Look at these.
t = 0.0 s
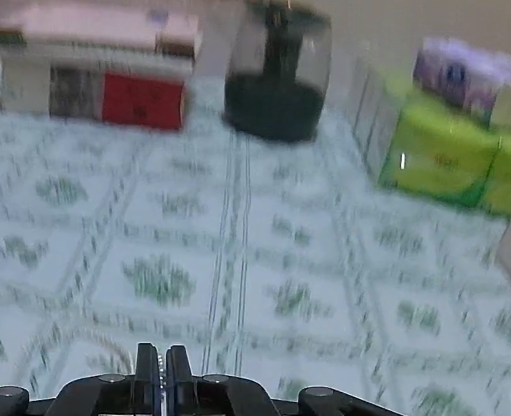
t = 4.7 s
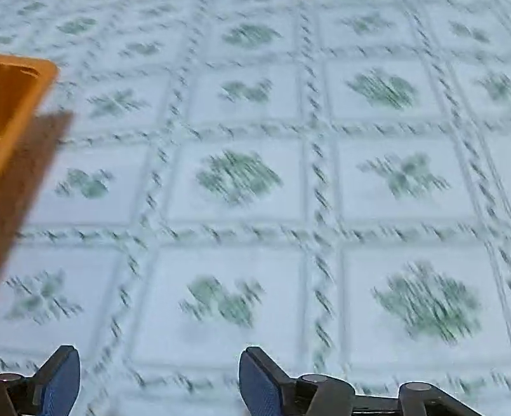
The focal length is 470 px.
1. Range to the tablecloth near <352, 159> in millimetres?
From the viewpoint of this photo, the tablecloth near <352, 159> is 283 millimeters away.
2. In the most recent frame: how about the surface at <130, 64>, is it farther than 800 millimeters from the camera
No.
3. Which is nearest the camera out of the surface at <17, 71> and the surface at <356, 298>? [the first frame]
Comparing the surface at <17, 71> and the surface at <356, 298>, the smaller distance from the camera belongs to the surface at <356, 298>.
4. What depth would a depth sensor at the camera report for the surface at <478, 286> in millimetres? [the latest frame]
The surface at <478, 286> lies at roughly 214 millimeters from the camera.
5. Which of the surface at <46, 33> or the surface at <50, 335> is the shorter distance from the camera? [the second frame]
Comparing the surface at <46, 33> and the surface at <50, 335>, the smaller distance from the camera belongs to the surface at <50, 335>.
